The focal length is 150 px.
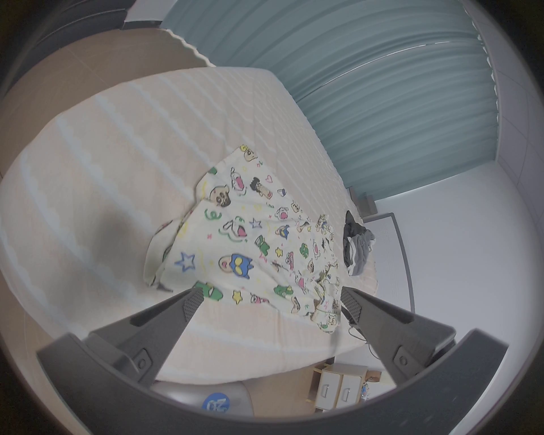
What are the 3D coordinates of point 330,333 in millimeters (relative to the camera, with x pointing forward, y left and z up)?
(433, -216, -430)

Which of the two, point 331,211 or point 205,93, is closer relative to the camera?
point 205,93

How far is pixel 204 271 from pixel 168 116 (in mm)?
273

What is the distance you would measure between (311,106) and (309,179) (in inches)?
40.71

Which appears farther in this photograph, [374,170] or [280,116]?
[374,170]

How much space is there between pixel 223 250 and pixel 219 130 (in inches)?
10.29

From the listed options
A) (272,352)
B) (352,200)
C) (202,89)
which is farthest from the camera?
(352,200)

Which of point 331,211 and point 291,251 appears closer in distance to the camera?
point 291,251

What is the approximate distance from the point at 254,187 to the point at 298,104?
1.33 m

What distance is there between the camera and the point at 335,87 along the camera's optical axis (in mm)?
958

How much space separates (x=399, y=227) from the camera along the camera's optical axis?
55.98 inches

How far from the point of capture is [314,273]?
437 millimetres

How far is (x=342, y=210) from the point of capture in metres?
1.00

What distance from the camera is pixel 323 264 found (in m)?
0.49

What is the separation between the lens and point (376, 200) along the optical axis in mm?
1848

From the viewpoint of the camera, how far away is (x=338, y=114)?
3.756 ft

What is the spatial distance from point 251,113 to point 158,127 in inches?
12.70

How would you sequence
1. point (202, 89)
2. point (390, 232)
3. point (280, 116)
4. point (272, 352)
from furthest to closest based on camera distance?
point (390, 232), point (280, 116), point (202, 89), point (272, 352)

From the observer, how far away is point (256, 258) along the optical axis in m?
0.25

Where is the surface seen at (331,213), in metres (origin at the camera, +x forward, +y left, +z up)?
(0.760, -0.321, 0.020)

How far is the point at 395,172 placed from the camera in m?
1.44

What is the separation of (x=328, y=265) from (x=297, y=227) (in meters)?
0.24

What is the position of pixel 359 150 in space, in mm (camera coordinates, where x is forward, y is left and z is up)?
(1375, -952, 734)
